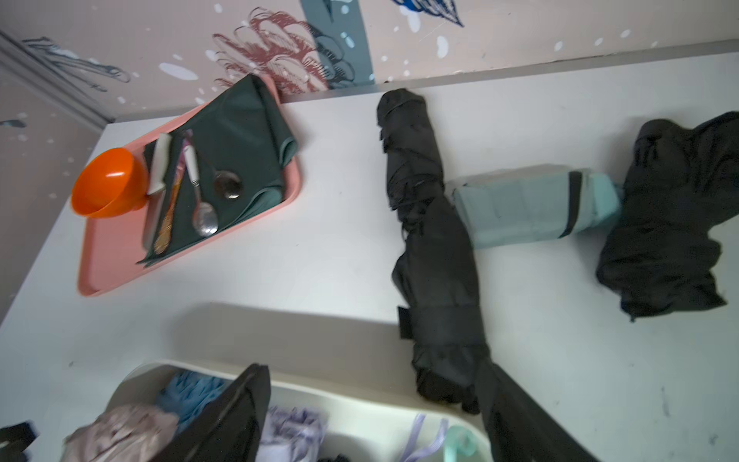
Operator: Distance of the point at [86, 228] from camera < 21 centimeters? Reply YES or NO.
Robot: NO.
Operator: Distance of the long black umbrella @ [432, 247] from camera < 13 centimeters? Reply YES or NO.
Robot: NO.
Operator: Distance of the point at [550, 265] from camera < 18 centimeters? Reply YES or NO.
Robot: NO.
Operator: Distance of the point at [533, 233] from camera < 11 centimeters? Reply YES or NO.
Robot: NO.
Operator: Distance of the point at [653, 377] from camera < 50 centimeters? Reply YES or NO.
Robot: YES.
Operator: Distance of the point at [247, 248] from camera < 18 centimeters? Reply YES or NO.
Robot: NO.
